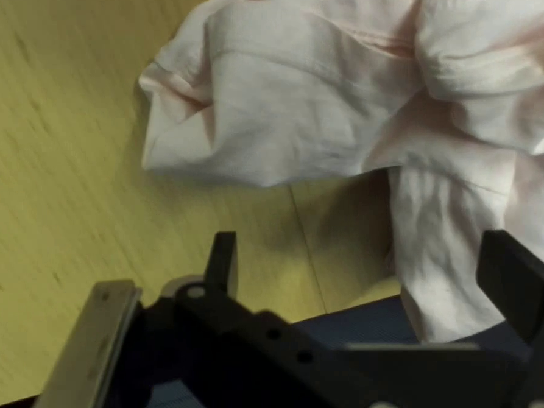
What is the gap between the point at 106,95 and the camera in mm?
214

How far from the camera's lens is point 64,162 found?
0.766 feet

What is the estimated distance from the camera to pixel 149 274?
0.946ft

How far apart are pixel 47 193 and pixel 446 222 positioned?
0.207 metres

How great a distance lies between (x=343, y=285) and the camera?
31.7 centimetres

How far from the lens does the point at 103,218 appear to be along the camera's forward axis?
10.15 inches

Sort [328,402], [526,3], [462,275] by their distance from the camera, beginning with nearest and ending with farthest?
1. [328,402]
2. [526,3]
3. [462,275]

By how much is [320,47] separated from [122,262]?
18.3 centimetres

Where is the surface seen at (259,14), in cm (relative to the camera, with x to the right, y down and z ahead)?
(-0.4, -7.0, 16.4)

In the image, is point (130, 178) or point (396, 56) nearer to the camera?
point (396, 56)

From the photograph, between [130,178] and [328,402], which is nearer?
[328,402]

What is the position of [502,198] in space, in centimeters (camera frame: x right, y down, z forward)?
(10.2, -0.2, 19.5)

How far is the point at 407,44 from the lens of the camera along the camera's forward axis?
165 millimetres

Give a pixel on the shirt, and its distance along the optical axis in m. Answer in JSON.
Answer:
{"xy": [305, 96], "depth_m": 0.174}

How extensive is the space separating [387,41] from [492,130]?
0.174 ft

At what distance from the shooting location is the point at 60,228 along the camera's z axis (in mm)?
258

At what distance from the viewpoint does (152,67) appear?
192 millimetres

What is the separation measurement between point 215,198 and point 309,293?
10.7 cm
